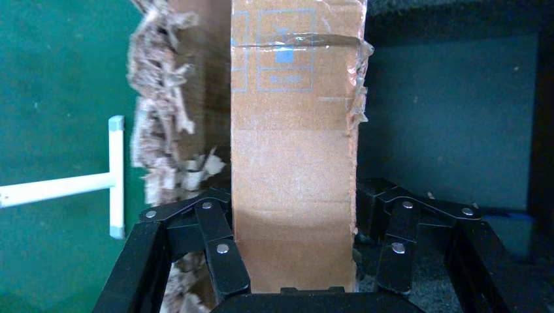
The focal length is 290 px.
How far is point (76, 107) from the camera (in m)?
0.40
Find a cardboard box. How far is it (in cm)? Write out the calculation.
Position in the image: (300, 51)
Opposite edges: (231, 146), (356, 146)
Apparent span = 356 - 231 = 125 px
True span ≈ 5.3 cm
Depth = focal length * true span / apparent span = 290 * 5.3 / 125 = 12.3 cm
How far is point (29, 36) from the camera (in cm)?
40.7
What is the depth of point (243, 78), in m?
0.12
